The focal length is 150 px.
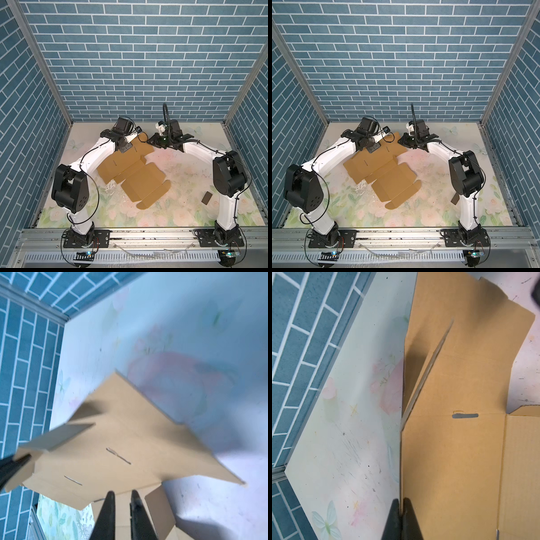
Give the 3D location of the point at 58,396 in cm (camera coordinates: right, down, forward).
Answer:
(-27.5, -3.1, 52.1)

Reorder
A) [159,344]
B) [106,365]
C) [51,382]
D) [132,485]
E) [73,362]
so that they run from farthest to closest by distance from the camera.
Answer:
1. [51,382]
2. [73,362]
3. [106,365]
4. [159,344]
5. [132,485]

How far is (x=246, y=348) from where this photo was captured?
18.5 centimetres

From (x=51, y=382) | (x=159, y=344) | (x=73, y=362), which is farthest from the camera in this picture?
(x=51, y=382)

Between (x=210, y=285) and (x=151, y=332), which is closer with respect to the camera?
(x=210, y=285)

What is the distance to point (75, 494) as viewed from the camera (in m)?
0.29

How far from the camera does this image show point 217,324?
20.8 centimetres

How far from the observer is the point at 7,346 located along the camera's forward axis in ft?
1.56

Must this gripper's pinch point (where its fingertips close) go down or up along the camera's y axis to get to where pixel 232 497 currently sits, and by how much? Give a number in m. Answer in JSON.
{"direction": "down", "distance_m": 0.039}

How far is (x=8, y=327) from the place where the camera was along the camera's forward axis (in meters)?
0.47

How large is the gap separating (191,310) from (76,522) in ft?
1.58

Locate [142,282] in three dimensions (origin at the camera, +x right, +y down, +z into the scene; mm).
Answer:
(15, -228, 308)

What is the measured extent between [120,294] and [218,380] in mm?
294

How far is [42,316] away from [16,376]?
23.4 cm

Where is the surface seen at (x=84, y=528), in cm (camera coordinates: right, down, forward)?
(-11.9, 26.9, 33.5)

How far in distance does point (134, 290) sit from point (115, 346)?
0.359 ft

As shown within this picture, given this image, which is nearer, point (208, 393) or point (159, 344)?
point (208, 393)

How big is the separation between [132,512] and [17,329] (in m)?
0.65

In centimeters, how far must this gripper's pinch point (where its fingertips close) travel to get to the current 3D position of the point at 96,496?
22.8

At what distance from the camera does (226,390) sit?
0.19 m

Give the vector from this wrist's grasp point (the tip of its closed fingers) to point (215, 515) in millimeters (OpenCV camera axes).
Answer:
(101, 64, 87)

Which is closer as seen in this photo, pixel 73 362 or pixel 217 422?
pixel 217 422

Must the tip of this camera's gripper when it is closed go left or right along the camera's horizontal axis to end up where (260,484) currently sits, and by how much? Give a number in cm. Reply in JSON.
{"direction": "right", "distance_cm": 13.3}

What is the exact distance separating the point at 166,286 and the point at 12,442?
0.63 meters

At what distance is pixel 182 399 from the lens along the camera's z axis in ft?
0.74

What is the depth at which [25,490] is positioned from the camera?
1.808 ft

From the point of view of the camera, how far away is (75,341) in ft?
1.57
